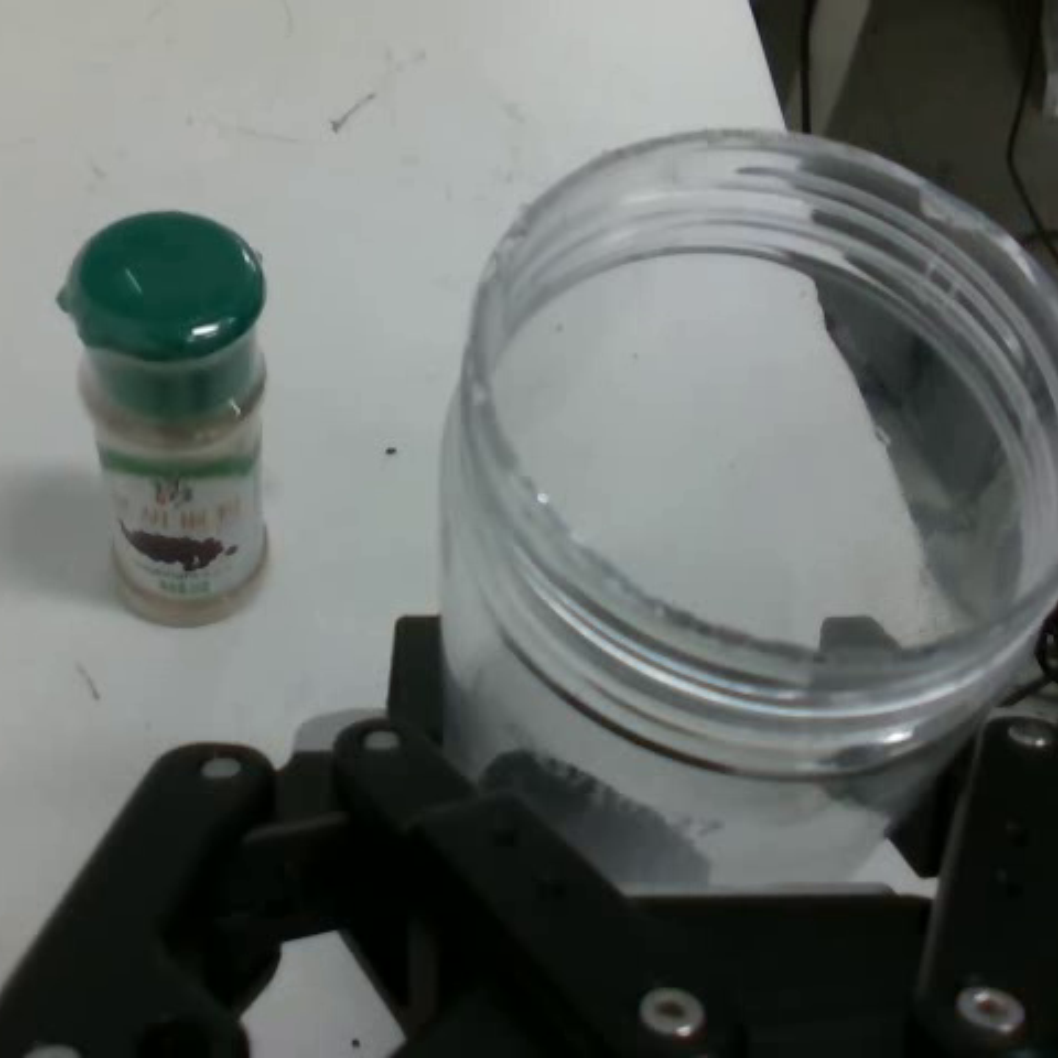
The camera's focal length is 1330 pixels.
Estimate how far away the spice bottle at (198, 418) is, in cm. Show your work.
Physical span ≈ 3.3 cm
Opposite edges: (94, 419), (260, 418)
Span in pixels = √((260 - 94)² + (419 - 418)²) = 166 px
Depth = focal length · physical span / span in pixels = 1330 · 3.3 / 166 = 26.4 cm
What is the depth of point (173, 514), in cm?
28.7
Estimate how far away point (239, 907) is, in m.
0.134
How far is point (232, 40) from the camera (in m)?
0.450
